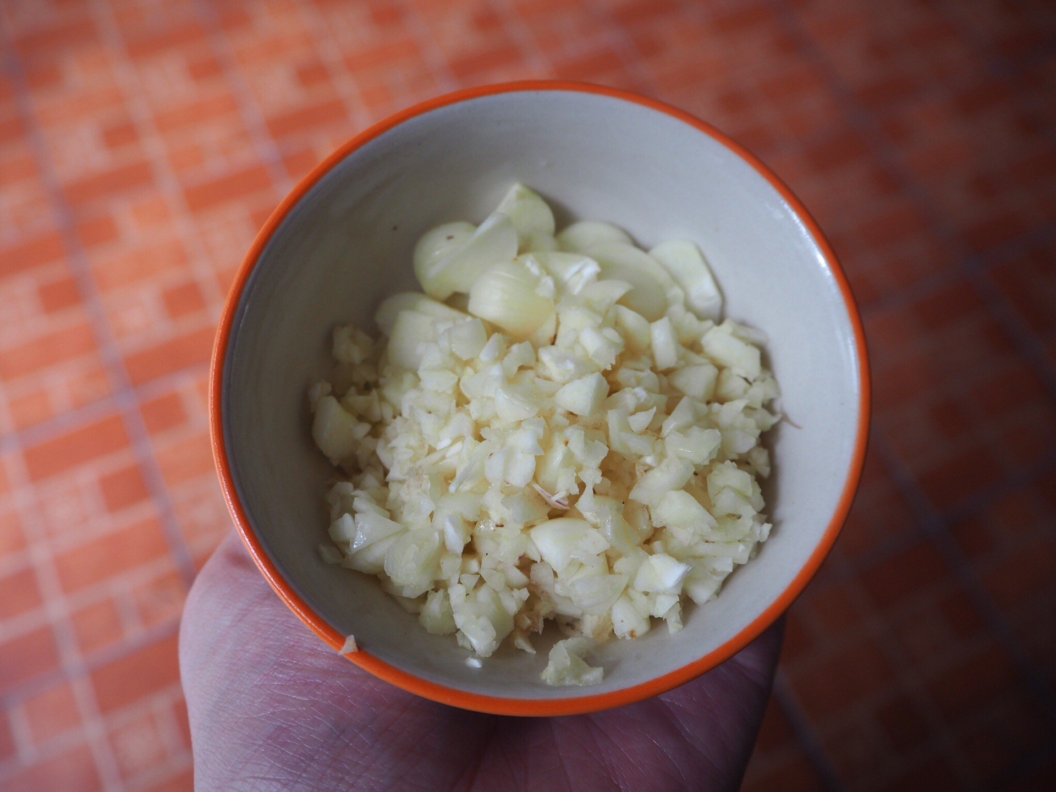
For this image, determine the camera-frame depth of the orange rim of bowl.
16.2 cm
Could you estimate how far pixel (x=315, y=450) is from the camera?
19.5 cm
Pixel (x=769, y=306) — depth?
19.5 cm
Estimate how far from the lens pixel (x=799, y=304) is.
18.8 cm
